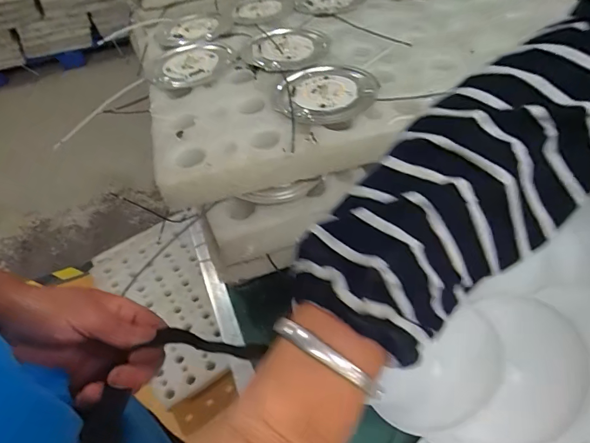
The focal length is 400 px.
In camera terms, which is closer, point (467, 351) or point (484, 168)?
point (484, 168)

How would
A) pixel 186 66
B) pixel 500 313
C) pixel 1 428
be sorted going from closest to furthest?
pixel 1 428, pixel 500 313, pixel 186 66

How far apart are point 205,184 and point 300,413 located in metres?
0.23

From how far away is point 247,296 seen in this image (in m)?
0.44

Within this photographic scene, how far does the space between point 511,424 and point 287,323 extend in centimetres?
20.7

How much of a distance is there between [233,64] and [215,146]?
144 mm

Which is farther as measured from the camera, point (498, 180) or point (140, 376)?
point (140, 376)

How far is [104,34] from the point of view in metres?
2.46

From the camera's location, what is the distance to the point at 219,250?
35.8 centimetres

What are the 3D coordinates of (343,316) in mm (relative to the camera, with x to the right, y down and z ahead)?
(22, 42, 176)

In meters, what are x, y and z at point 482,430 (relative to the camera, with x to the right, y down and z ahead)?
(0.136, 0.152, 0.288)

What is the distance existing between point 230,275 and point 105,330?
0.14 meters

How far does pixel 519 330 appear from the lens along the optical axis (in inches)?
11.93

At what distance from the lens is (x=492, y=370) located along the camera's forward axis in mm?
302

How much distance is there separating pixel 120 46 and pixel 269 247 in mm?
2592

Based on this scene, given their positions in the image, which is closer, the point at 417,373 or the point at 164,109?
the point at 417,373

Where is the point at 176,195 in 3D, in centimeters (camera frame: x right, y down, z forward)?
(-10.3, -2.3, 34.4)

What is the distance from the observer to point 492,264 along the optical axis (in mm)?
216

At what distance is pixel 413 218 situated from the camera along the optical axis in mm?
192

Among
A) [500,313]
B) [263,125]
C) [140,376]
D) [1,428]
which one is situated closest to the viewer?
[1,428]

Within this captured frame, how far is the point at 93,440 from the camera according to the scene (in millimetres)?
249

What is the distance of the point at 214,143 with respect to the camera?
367 mm

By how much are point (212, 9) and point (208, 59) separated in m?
0.19
